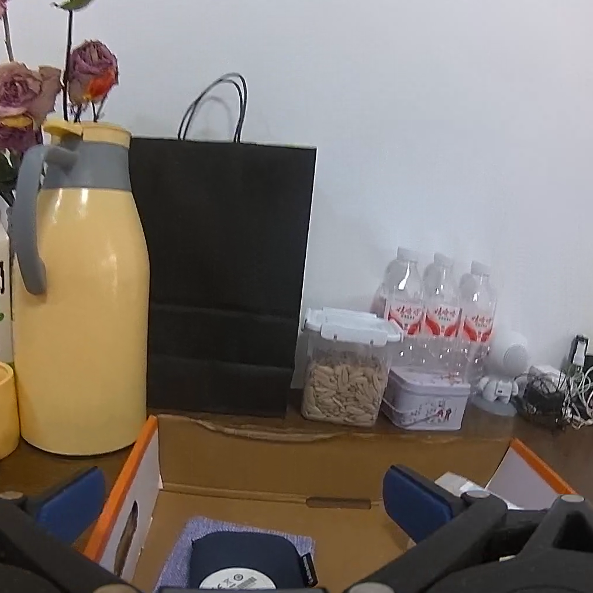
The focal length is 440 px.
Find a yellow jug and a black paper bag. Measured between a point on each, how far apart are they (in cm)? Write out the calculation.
Yellow jug: at (80, 280), depth ≈ 35.0 cm
Black paper bag: at (223, 211), depth ≈ 47.5 cm
Gap across the image ≈ 15.4 cm
Depth gap = 47.5 − 35.0 = 12.5 cm
Total distance = √(gap across the image² + depth gap²) = √(15.4² + 12.5²) = 19.8 cm
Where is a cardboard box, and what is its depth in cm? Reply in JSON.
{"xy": [298, 483], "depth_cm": 35.6}
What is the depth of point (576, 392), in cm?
59.8
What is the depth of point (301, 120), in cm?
54.1
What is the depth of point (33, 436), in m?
0.387
